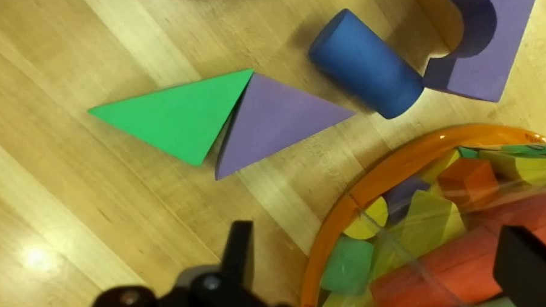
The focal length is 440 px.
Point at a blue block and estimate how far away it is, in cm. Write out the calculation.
Location: (352, 55)
Edges: (347, 89), (387, 45)
Size in the image = sqrt((387 - 347)**2 + (89 - 45)**2) = 59 px
True size ~ 3.8 cm
Distance = focal length * true size / size in the image = 440 * 3.8 / 59 = 28.3 cm
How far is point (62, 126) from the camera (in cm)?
29.6
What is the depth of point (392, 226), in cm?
30.5
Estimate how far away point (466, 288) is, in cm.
23.9
